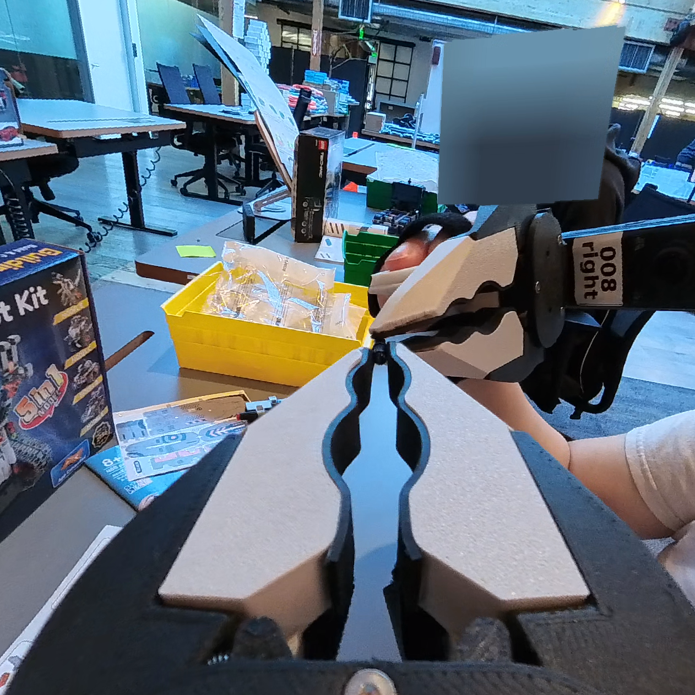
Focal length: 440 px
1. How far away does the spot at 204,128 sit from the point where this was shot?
471 centimeters
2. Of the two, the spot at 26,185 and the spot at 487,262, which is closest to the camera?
the spot at 487,262
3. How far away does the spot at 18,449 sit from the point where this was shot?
41 centimeters
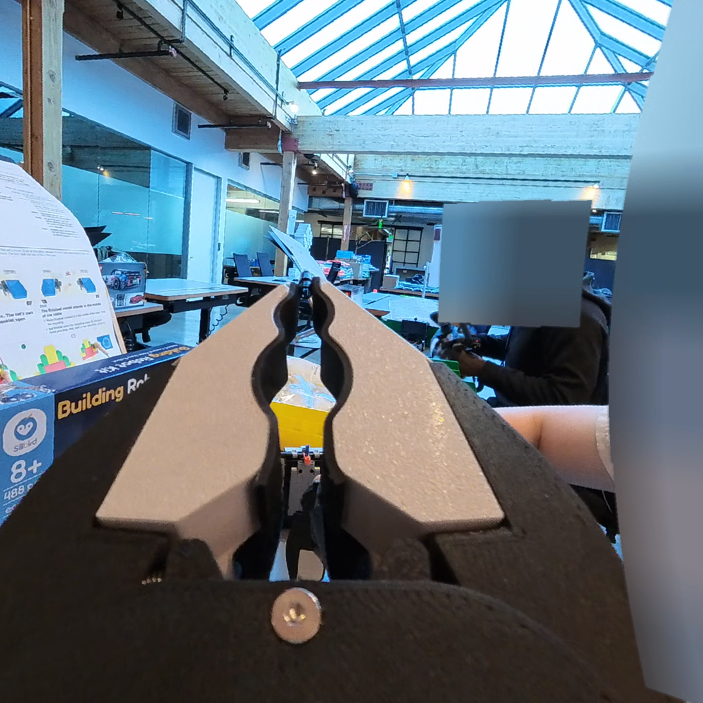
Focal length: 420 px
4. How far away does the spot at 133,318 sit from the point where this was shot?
233 centimeters
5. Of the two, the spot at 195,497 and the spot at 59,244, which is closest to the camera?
the spot at 195,497
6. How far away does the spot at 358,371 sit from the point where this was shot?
9 centimeters
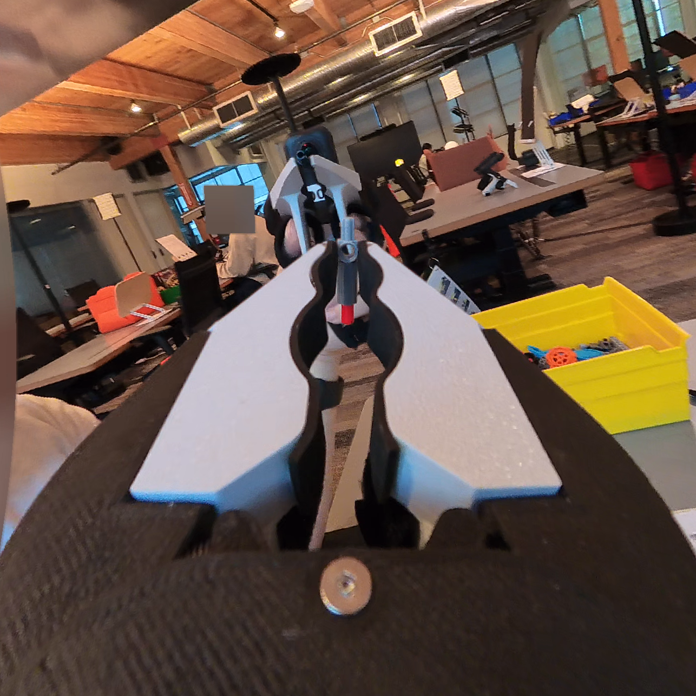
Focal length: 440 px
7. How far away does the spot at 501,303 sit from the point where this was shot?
225 centimeters
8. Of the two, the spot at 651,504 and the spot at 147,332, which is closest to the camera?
the spot at 651,504
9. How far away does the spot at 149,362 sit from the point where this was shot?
351 centimeters
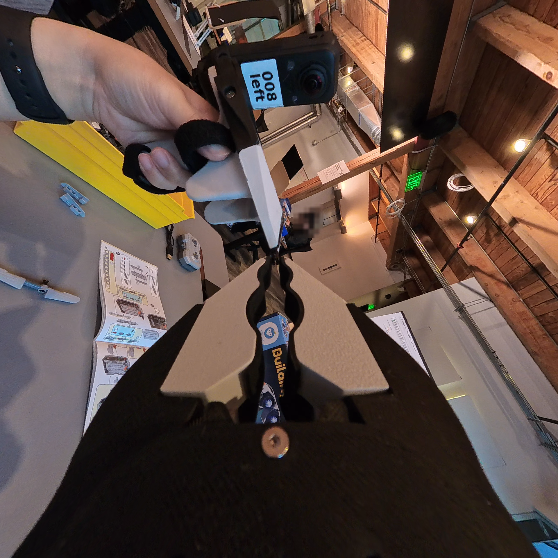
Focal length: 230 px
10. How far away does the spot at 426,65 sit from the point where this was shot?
250 centimeters
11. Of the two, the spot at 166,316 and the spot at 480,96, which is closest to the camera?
the spot at 166,316
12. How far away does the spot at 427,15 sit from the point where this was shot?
214 centimeters
